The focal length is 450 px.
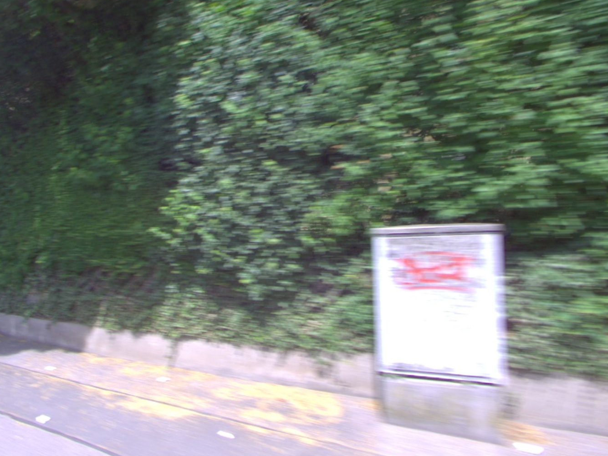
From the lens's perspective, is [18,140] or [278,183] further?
[18,140]

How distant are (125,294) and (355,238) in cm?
252

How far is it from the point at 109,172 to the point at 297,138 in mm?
2030

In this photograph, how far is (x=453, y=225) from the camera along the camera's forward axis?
11.1 ft

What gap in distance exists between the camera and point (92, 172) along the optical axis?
4.45 m

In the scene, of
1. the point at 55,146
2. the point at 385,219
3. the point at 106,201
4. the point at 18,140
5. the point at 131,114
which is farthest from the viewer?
the point at 18,140

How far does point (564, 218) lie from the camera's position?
10.2 feet

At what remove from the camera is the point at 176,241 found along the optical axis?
4051mm

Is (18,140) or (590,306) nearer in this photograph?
(590,306)

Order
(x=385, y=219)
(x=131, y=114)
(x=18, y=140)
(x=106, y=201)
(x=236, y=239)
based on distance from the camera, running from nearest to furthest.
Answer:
(x=385, y=219), (x=236, y=239), (x=131, y=114), (x=106, y=201), (x=18, y=140)

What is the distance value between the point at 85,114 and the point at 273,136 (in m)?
2.29

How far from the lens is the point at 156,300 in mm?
4335

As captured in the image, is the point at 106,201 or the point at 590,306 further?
the point at 106,201

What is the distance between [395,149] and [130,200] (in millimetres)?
2593

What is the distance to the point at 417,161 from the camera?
3.35 metres

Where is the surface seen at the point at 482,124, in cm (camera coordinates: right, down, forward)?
(118, -66, 312)

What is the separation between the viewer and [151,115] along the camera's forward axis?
4144 millimetres

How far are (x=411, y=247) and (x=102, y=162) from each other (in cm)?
297

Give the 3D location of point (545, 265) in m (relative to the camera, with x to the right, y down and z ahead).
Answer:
(1.63, 0.24, 3.22)

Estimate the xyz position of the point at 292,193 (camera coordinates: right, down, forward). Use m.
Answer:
(-0.10, -0.27, 3.64)

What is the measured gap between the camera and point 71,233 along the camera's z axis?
185 inches

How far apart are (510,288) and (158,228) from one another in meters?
3.02

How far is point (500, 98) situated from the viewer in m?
3.07
